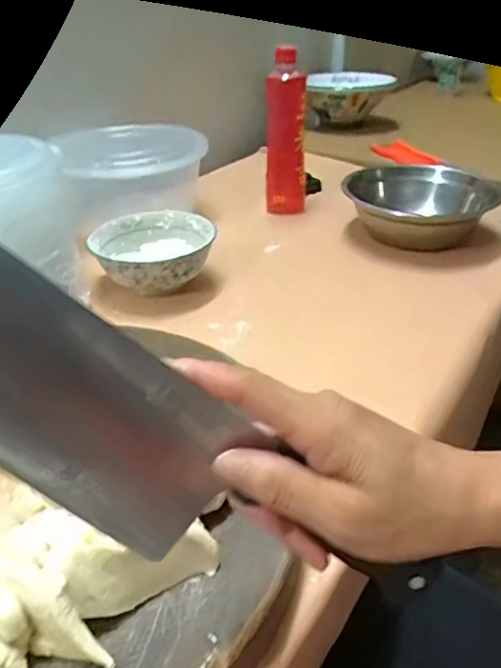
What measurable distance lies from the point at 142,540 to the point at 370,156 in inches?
35.91

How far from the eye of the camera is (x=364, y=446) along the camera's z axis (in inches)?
8.22

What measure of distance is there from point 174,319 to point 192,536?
0.374m

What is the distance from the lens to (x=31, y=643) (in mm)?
255

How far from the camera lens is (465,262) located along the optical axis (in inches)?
28.40

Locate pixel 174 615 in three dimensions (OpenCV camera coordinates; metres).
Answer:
(-0.039, 0.145, 0.275)

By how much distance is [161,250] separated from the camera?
68.7 cm

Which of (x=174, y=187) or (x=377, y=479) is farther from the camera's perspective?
(x=174, y=187)

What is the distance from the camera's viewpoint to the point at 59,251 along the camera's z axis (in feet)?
2.010

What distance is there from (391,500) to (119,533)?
0.392 feet

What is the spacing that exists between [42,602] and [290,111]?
0.697m

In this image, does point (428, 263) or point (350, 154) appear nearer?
point (428, 263)

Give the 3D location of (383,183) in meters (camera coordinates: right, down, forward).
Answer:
(0.195, -0.222, 0.786)

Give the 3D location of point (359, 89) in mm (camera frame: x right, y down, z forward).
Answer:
(252, -564, 1236)

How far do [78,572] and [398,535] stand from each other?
15.5 centimetres

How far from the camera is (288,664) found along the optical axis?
0.907 feet

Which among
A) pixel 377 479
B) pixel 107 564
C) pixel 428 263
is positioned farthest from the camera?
pixel 428 263

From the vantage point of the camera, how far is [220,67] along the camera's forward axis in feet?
3.827

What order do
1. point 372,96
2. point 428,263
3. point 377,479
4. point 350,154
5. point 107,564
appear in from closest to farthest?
1. point 377,479
2. point 107,564
3. point 428,263
4. point 350,154
5. point 372,96

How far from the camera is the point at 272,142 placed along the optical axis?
816mm

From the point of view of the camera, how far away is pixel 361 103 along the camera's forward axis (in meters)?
1.257

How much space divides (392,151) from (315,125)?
0.461 meters

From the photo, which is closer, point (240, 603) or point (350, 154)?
point (240, 603)
